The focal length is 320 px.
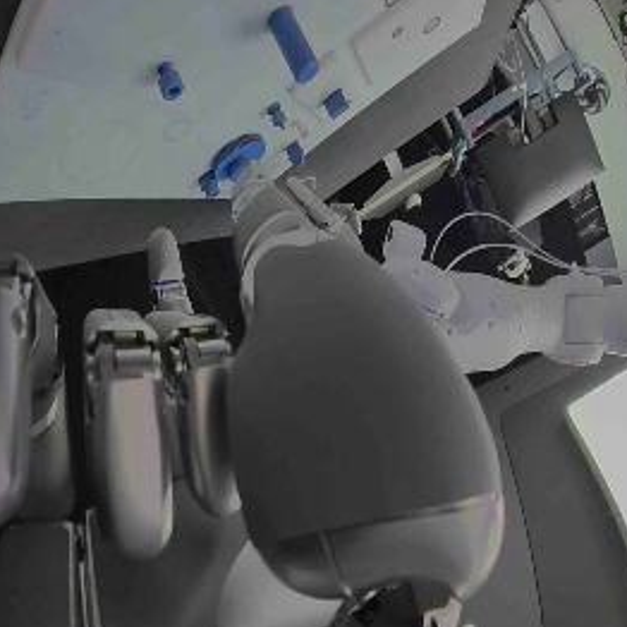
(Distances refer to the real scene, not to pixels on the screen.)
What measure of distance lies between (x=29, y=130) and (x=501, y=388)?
9.126 ft

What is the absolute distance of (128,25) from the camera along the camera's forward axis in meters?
0.103

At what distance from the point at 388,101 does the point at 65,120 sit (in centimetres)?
42.4

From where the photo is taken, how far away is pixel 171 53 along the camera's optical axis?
13.5 centimetres

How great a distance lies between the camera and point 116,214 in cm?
28.1

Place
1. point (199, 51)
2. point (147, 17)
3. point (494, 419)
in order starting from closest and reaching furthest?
point (147, 17), point (199, 51), point (494, 419)

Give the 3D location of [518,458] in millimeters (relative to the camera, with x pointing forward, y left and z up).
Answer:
(1820, -1326, -744)

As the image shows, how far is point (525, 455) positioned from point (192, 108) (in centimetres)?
232.7

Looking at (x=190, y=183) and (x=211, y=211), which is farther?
(x=211, y=211)

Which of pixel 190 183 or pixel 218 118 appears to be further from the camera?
pixel 190 183

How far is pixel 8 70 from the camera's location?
0.085m

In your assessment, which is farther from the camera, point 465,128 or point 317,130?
point 465,128

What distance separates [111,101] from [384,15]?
0.222 meters

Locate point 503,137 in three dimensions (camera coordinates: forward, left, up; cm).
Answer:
(137.1, -96.5, 65.4)

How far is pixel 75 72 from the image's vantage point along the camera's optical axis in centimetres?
10.4

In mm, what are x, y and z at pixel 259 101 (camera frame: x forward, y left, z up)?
(252, 43, 147)

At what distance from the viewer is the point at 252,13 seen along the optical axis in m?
0.144

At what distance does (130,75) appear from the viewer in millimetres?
130

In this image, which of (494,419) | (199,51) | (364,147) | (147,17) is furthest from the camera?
(494,419)

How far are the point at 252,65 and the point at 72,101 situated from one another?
0.380 feet

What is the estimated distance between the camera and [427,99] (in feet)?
1.674

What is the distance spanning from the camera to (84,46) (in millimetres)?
96

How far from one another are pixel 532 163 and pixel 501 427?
143.6cm
